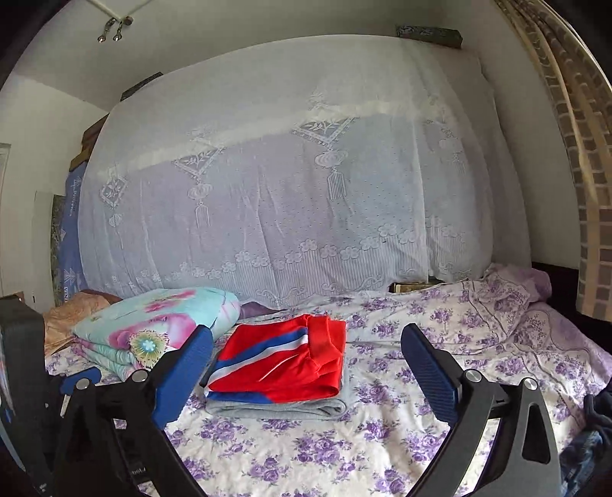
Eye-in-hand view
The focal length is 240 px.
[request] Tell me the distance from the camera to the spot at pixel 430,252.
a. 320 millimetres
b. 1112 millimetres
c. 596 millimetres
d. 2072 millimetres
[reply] c.
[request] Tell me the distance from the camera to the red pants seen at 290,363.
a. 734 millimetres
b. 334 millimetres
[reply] b.
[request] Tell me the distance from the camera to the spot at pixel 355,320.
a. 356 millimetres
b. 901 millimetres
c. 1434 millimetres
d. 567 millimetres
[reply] d.
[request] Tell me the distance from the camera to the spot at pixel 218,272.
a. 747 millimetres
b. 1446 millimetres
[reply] a.
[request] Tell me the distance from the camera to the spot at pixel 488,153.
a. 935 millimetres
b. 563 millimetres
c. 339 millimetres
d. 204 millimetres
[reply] b.
